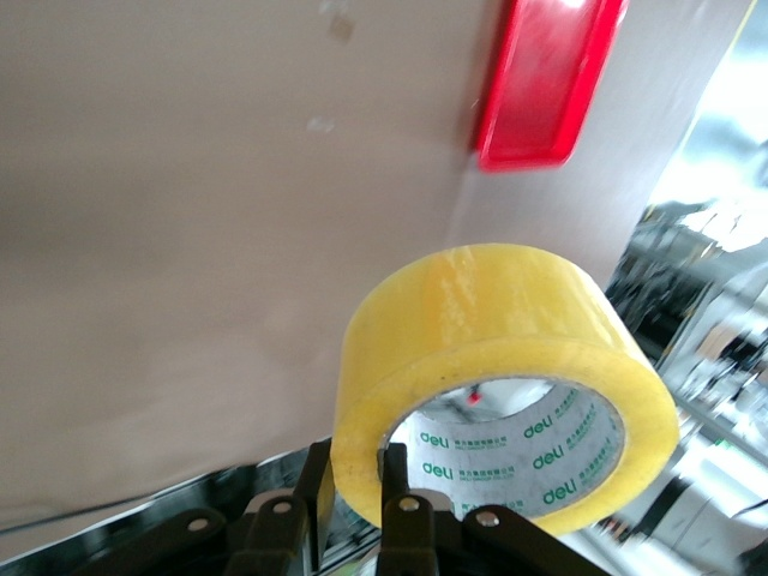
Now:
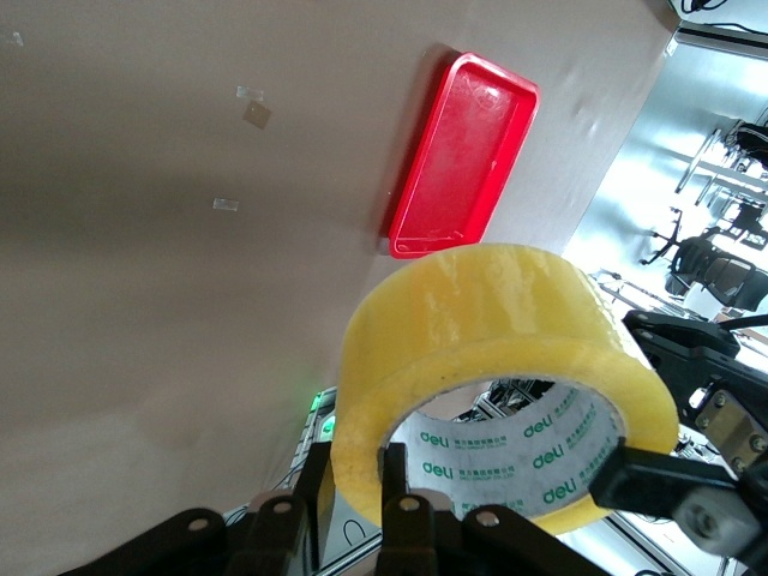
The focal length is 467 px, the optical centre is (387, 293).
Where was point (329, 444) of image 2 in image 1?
on the gripper
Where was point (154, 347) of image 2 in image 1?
[269, 268]
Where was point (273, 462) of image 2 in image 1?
hidden
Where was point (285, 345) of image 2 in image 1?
[384, 267]
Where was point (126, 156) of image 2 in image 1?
[231, 81]
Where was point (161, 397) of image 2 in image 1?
[279, 317]
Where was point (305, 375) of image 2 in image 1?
hidden
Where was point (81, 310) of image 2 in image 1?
[207, 232]
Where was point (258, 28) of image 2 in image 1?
out of view
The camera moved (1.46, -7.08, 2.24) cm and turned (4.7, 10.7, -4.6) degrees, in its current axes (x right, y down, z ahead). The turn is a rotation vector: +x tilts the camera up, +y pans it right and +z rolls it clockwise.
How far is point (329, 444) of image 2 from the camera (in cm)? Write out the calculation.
Same point in image 1: it moves with the camera, so can't triangulate
Depth ≈ 16.2 cm
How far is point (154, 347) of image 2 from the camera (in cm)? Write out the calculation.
Same point in image 1: (269, 268)
Lens distortion: small
Corrected for the turn = (269, 268) rotated by (-4.7, -10.7, 4.6) degrees = (172, 292)
Disparity in y = 292 - 347 = -55 px
Pixels from centre = 292 - 293 = -1 px
Depth = (focal length · move down - pixels from centre · move ahead) / disparity = (467 · (-7.08) - (-1) · 2.24) / (-55) = (-3306.36 - (-2.24)) / (-55) = -3304.12 / (-55) = 60.1 cm
